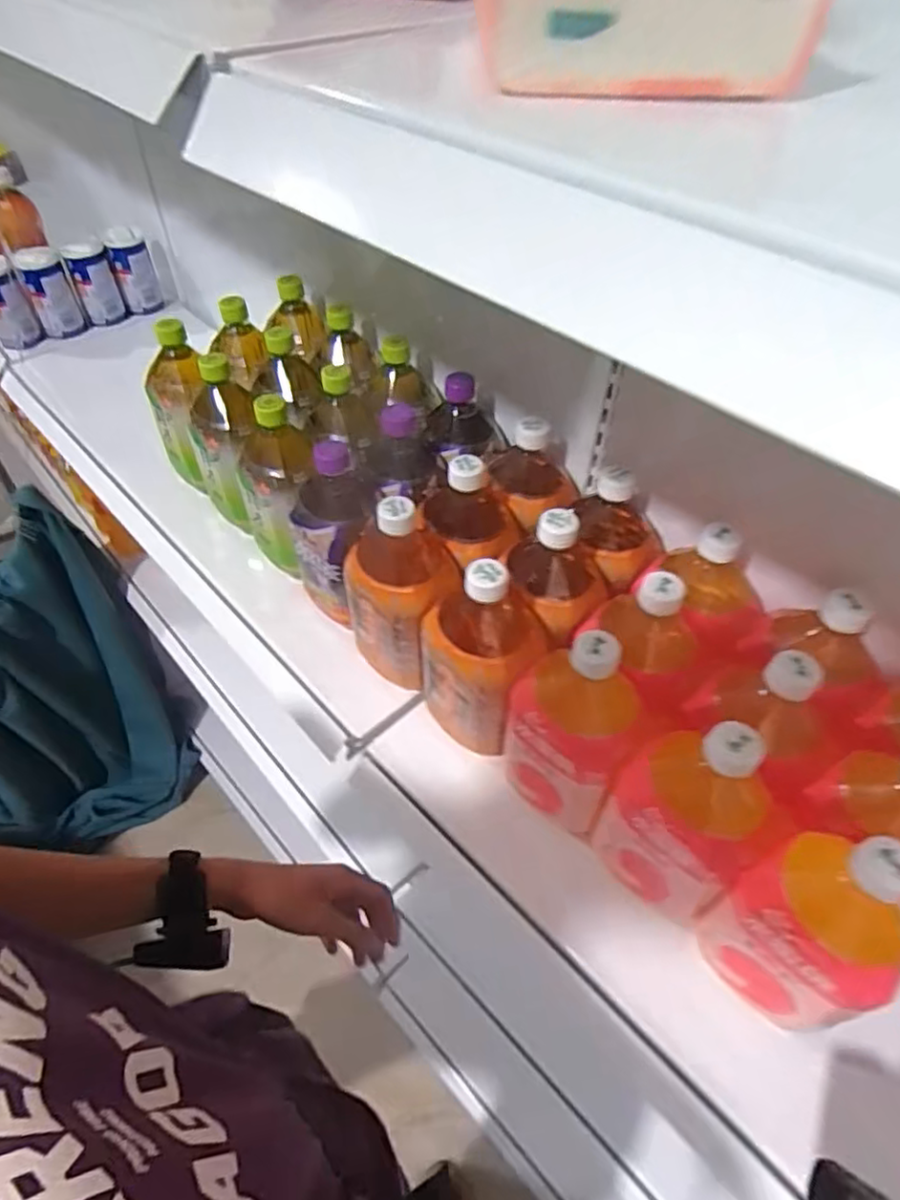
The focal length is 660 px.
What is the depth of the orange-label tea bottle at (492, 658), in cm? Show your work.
Opposite edges: (485, 559), (485, 756)
Physical size ≈ 16.6 cm
Size in the image = 756 - 559 = 197 px
Depth = focal length · physical size / size in the image = 660 · 16.6 / 197 = 55.6 cm
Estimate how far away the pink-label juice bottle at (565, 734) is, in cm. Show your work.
Opposite edges: (618, 639), (527, 802)
Physical size ≈ 14.2 cm
Size in the image = √((618 - 527)² + (802 - 639)²) = 187 px
Depth = focal length · physical size / size in the image = 660 · 14.2 / 187 = 50.1 cm
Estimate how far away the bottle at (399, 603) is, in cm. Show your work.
Opposite edges: (421, 512), (364, 659)
Physical size ≈ 14.3 cm
Size in the image = √((421 - 364)² + (659 - 512)²) = 158 px
Depth = focal length · physical size / size in the image = 660 · 14.3 / 158 = 59.7 cm
